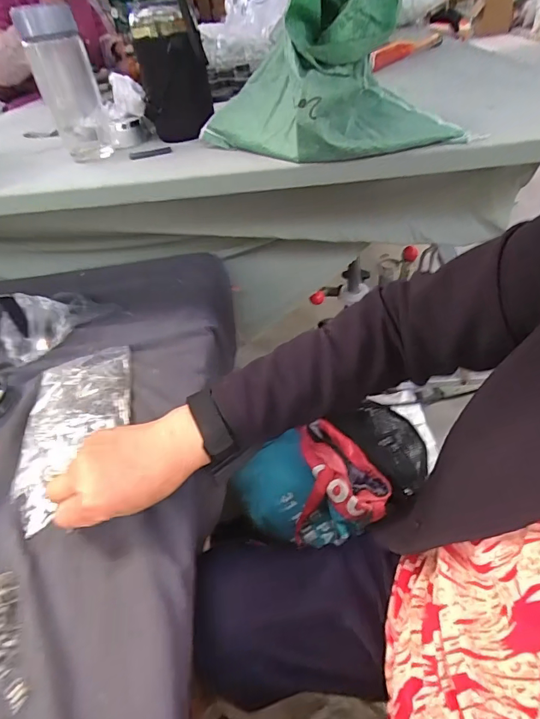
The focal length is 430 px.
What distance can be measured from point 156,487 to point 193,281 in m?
0.388

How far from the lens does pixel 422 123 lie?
46.2 centimetres

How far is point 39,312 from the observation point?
1.900 feet

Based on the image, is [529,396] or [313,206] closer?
[529,396]

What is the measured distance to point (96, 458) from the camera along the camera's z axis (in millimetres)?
355

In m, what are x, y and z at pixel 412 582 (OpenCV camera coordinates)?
(0.118, 0.182, 0.364)

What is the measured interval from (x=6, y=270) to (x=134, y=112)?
14.36 inches

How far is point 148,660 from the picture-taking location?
12.41 inches

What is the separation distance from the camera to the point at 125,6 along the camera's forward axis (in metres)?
1.179

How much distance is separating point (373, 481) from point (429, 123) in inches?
20.97

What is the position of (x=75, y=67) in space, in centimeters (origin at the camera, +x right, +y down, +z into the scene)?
(-25.7, -38.9, 55.8)

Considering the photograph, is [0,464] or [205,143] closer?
[0,464]

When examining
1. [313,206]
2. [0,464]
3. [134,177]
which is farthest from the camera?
[313,206]

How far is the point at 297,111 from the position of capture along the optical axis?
0.435 meters

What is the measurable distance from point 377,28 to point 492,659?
510 millimetres

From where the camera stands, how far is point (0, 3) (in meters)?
1.271

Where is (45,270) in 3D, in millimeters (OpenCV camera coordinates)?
(-401, -163, 784)

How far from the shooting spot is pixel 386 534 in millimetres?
401

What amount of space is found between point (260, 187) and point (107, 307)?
291 mm

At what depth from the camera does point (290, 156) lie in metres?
0.484

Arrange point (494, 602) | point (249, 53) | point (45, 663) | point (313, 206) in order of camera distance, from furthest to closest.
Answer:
point (249, 53)
point (313, 206)
point (45, 663)
point (494, 602)

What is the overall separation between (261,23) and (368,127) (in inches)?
40.61
